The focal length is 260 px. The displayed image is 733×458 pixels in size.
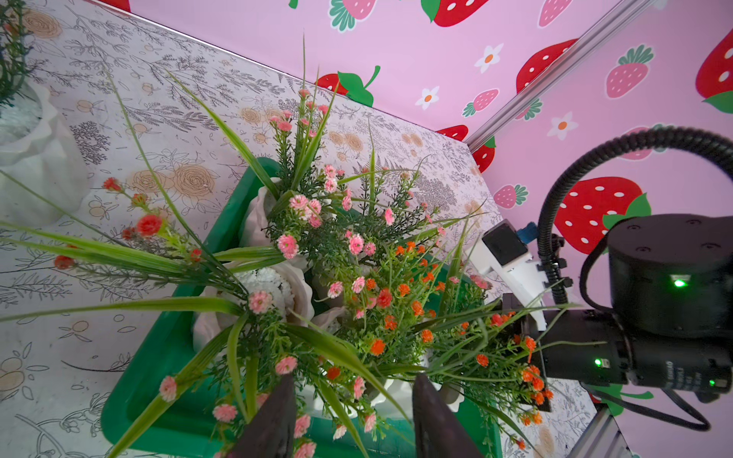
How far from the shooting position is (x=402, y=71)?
56.1cm

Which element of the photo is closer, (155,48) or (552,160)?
(155,48)

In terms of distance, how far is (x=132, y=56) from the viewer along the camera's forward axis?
12.57 inches

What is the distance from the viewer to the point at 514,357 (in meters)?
0.21

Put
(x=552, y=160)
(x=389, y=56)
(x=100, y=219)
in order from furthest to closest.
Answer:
(x=552, y=160), (x=389, y=56), (x=100, y=219)

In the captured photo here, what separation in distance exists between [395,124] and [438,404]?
59.3 centimetres

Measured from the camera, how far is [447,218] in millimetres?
541

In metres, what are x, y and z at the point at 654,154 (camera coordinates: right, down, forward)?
(0.621, -0.163, 0.535)

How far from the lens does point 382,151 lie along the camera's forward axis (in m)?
0.51

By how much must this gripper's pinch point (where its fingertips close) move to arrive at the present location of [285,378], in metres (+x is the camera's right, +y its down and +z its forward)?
(-0.026, -0.004, -0.004)

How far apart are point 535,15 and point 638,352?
0.65m

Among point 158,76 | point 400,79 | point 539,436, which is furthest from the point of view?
point 400,79

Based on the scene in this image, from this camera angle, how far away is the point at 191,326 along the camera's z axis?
21.2 cm

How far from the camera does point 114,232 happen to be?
0.23m

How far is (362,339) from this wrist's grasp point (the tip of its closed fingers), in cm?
5.9

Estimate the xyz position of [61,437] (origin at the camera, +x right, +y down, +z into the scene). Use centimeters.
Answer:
(-20.1, 12.7, 17.3)

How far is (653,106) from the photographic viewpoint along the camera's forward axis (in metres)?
0.54

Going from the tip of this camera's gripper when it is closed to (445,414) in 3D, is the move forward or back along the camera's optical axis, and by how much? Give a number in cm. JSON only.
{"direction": "back", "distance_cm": 2.3}

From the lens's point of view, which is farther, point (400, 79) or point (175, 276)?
point (400, 79)

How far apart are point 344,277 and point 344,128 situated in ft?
1.27

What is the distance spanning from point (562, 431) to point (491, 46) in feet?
2.41

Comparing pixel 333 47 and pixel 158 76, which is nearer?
pixel 158 76

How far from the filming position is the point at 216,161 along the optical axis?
1.040 ft

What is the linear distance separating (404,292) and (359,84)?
0.51 metres

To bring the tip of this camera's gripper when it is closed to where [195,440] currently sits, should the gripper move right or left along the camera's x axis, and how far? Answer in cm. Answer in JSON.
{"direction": "left", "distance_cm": 10.3}

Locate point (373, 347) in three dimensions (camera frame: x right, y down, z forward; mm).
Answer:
(10, 62, 155)

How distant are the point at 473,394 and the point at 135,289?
31.8 centimetres
